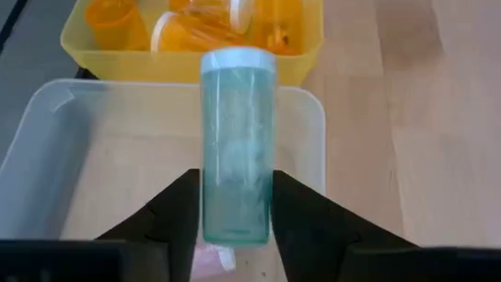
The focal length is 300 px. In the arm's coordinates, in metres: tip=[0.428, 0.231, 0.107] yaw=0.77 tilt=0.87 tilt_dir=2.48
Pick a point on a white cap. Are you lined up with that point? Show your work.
White cap: at (227, 57)
Spot straight below the gripper: (236, 184)
Error right in the picture ≈ 0.002 m
Error up in the picture ≈ 0.029 m
Picture right, in the arm's axes = (cos(yaw), sin(yaw)) = (cos(0.77), sin(0.77)) = (0.718, 0.696)
Picture up, in the arm's axes = (-sin(yaw), cos(yaw)) = (-0.696, 0.718)
Move = error right * picture right + error up * picture up = 0.002 * (0.718, 0.696) + 0.029 * (-0.696, 0.718) = (-0.019, 0.022) m
Target = tip + move = (0.428, 0.231) + (-0.019, 0.022) = (0.409, 0.253) m
Distance to move = sqrt((-0.019)^2 + 0.022^2) = 0.029 m
Lined up (within 0.02 m)? 0.029 >= 0.02, so no
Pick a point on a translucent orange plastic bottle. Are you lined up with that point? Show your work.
Translucent orange plastic bottle: at (215, 1)
Spot straight below the gripper: (236, 184)
Error right in the picture ≈ -0.016 m
Error up in the picture ≈ 0.186 m
Picture right, in the arm's axes = (cos(yaw), sin(yaw)) = (cos(0.77), sin(0.77)) = (0.718, 0.696)
Picture up, in the arm's axes = (-sin(yaw), cos(yaw)) = (-0.696, 0.718)
Move = error right * picture right + error up * picture up = -0.016 * (0.718, 0.696) + 0.186 * (-0.696, 0.718) = (-0.141, 0.122) m
Target = tip + move = (0.428, 0.231) + (-0.141, 0.122) = (0.287, 0.353) m
Distance to move = sqrt((-0.141)^2 + 0.122^2) = 0.186 m
Lined up (within 0.02 m)? 0.186 >= 0.02, so no
